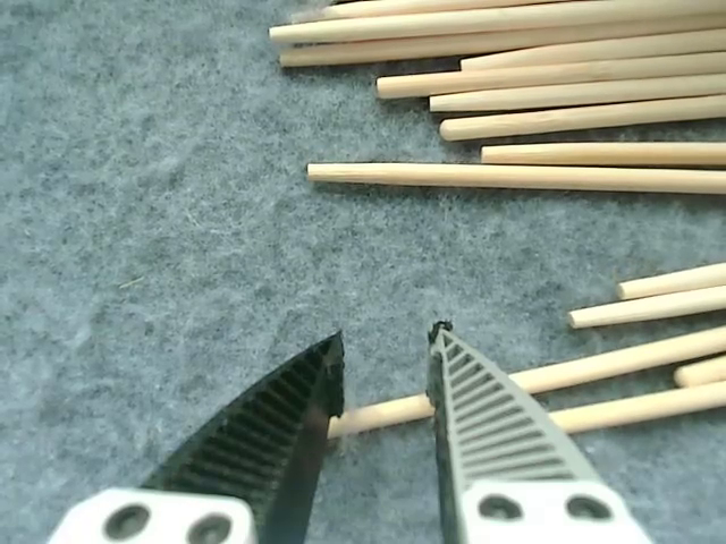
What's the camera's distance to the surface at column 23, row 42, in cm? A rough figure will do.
15 centimeters.
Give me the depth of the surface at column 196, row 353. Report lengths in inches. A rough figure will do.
5 inches.
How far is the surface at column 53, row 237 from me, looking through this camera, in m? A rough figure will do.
0.14 meters.
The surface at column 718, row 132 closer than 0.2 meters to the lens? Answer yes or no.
Yes.
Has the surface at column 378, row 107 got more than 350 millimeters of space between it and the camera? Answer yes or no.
No.
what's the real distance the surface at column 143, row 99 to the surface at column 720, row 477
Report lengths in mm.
181 millimeters.
